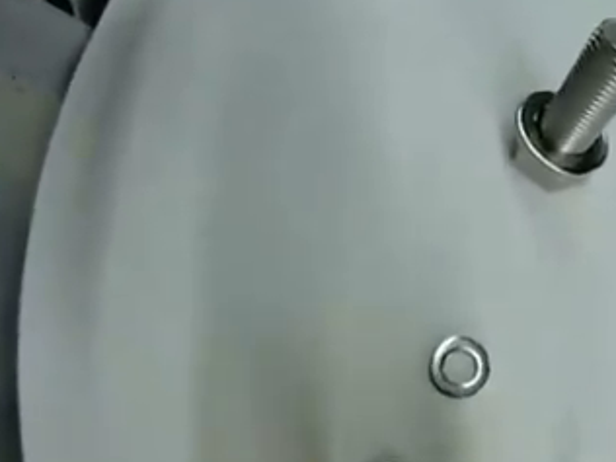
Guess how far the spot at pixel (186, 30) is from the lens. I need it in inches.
7.6 in
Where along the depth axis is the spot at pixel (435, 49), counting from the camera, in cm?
16.2 cm
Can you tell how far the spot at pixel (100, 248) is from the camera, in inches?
6.1 in
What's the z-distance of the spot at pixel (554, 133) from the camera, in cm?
11.7 cm
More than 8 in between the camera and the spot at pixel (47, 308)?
No
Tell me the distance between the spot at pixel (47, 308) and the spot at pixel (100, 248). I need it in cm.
3.7 cm
